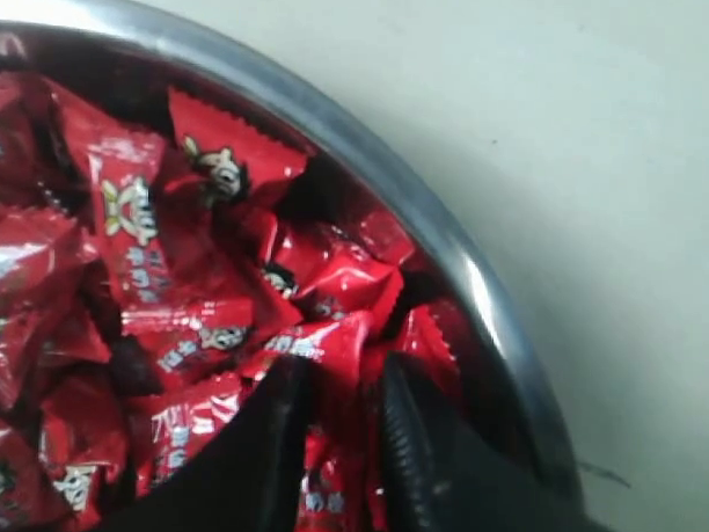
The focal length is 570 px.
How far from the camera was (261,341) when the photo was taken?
0.411 feet

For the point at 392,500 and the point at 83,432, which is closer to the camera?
the point at 392,500

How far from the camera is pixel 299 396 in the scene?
0.323ft

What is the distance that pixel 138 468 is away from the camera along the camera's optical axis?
13.1cm

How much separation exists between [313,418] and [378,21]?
0.094 metres

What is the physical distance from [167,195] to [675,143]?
0.384 ft

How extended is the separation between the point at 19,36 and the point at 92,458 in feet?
0.292

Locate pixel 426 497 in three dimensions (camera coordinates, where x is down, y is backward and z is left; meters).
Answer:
(0.028, -0.071, -0.009)

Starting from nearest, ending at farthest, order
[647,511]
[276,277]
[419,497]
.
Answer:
1. [419,497]
2. [276,277]
3. [647,511]

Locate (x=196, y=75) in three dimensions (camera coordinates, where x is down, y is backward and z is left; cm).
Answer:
(-3.6, -10.6, 3.0)

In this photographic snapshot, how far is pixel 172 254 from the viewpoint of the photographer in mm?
110

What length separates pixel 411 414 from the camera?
0.300 feet

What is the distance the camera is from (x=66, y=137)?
121mm

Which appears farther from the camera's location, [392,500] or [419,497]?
[392,500]

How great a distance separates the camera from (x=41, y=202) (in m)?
0.124

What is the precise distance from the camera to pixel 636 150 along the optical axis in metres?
0.137

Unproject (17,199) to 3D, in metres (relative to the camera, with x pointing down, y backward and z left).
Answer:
(-0.014, -0.122, 0.072)

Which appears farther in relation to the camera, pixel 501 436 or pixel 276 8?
pixel 276 8

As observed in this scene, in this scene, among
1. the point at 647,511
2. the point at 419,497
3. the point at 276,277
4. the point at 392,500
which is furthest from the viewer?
the point at 647,511

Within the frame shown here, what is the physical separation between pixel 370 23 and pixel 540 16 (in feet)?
0.133

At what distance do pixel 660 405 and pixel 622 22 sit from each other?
3.63 inches

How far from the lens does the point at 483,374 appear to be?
11.1 cm

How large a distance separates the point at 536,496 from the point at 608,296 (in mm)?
83
